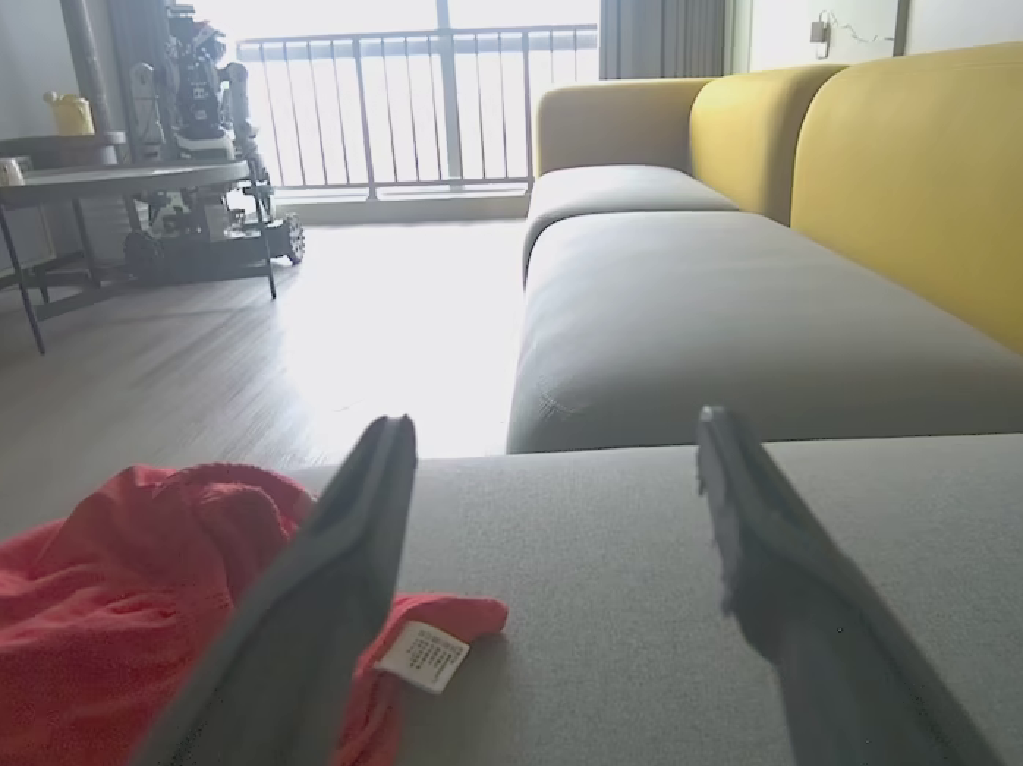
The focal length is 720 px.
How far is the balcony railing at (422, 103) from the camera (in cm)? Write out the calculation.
Actual size ≈ 81.0 cm
Endpoints: (419, 33), (426, 185)
Size in the image = sqrt((426 - 419)^2 + (185 - 33)^2) = 152 px
Distance = focal length * actual size / size in the image = 720 * 81.0 / 152 = 383.7 cm
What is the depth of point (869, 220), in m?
1.264
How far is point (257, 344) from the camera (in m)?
2.053
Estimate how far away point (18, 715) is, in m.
0.210
